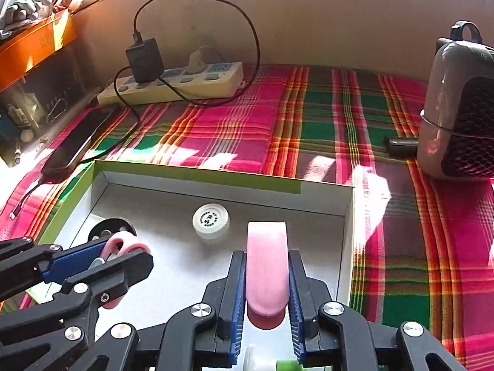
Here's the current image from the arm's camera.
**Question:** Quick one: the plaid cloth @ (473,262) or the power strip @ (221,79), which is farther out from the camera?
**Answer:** power strip

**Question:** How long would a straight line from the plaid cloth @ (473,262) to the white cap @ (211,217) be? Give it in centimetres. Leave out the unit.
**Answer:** 21.2

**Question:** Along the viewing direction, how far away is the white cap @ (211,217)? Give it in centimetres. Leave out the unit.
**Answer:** 18.4

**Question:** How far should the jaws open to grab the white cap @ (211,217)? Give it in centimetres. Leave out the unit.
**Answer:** 2.7

